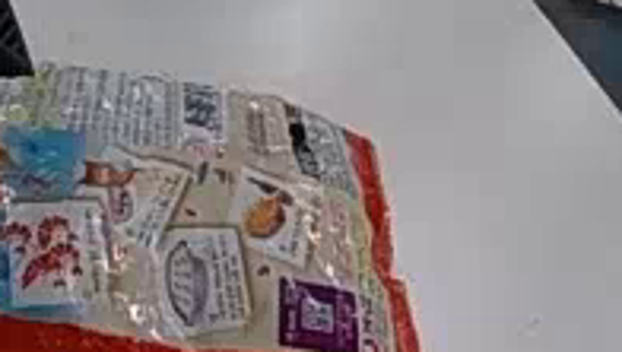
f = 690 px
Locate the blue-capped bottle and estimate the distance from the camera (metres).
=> There isn't a blue-capped bottle in this view.
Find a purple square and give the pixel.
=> x=318, y=318
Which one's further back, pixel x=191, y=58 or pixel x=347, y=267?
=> pixel x=191, y=58
